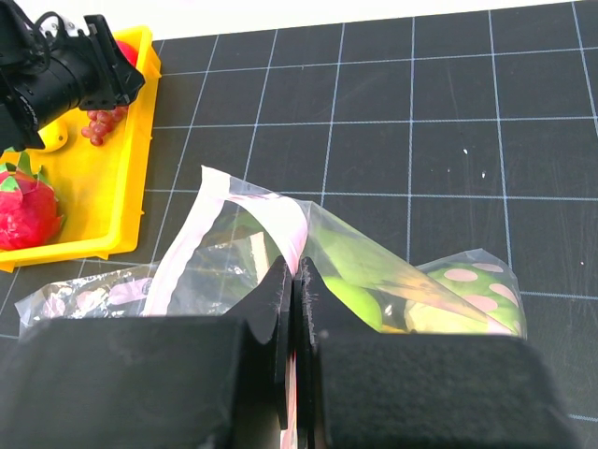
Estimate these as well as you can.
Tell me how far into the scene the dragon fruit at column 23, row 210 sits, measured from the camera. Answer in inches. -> 17.7
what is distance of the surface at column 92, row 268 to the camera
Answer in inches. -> 19.0
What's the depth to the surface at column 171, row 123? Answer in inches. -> 22.0
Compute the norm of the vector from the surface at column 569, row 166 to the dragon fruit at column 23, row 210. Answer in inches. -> 25.7
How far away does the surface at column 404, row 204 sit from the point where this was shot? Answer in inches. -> 17.0
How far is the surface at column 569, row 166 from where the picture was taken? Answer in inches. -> 16.1
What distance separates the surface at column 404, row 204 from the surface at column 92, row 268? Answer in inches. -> 16.2
